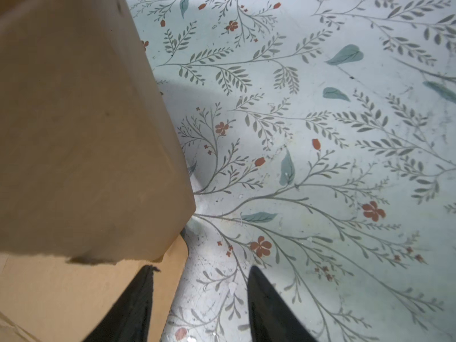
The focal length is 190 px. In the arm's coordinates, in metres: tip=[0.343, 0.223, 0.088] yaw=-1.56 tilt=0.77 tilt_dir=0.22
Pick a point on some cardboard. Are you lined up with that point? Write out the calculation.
Cardboard: pixel (62, 170)
Spot straight below the gripper: (215, 254)
Error right in the image ≈ -0.023 m
Error up in the image ≈ 0.035 m
Image right, in the arm's axes = (cos(yaw), sin(yaw)) = (cos(-1.56), sin(-1.56)) = (0.011, -1.000)
Image up, in the arm's axes = (-sin(yaw), cos(yaw)) = (1.000, 0.011)
Move = error right * image right + error up * image up = -0.023 * (0.011, -1.000) + 0.035 * (1.000, 0.011) = (0.035, 0.023) m
Goal = tip + move = (0.343, 0.223) + (0.035, 0.023) = (0.378, 0.246) m
Length of the move = sqrt(0.035^2 + 0.023^2) = 0.042 m
Lined up (within 0.02 m)? 0.042 >= 0.02, so no
